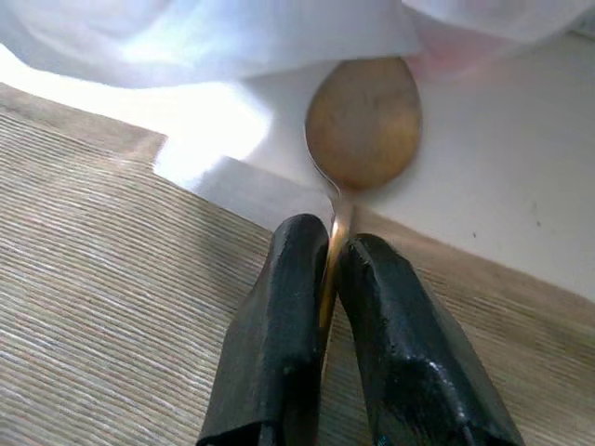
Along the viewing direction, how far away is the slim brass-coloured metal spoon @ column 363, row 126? Its depth is about 13.3 centimetres.
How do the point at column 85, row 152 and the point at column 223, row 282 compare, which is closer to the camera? The point at column 223, row 282 is nearer.
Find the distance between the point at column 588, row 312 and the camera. Its depth is about 11.3 centimetres.
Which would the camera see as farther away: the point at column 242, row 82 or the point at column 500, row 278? It's the point at column 242, row 82.
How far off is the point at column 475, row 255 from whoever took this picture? Depth: 12.1 centimetres.
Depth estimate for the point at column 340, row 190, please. The camera is 12.8 centimetres from the point at column 340, row 190.
